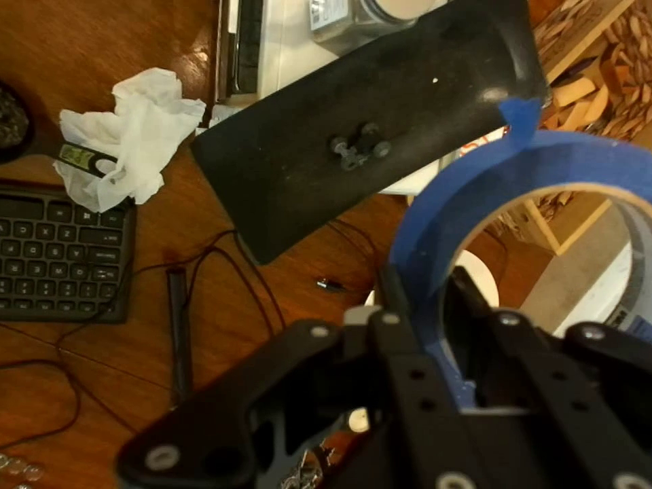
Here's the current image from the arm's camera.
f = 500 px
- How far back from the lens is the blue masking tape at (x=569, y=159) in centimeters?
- 14.8 centimeters
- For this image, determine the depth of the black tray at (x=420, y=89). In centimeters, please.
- 36.6 centimeters
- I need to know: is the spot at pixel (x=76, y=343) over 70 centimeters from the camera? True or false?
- false
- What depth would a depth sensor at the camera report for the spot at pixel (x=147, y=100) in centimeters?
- 47.5 centimeters
